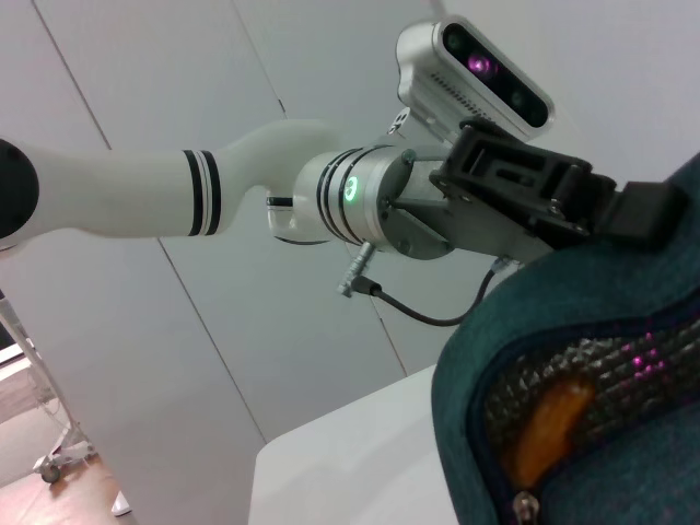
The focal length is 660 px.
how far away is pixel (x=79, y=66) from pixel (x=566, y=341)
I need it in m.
1.29 m
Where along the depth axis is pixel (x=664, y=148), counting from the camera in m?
0.74 m
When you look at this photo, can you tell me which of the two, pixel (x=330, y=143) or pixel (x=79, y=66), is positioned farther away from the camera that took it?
pixel (x=79, y=66)
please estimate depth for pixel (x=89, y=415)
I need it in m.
1.36 m
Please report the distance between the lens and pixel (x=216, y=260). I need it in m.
1.32 m
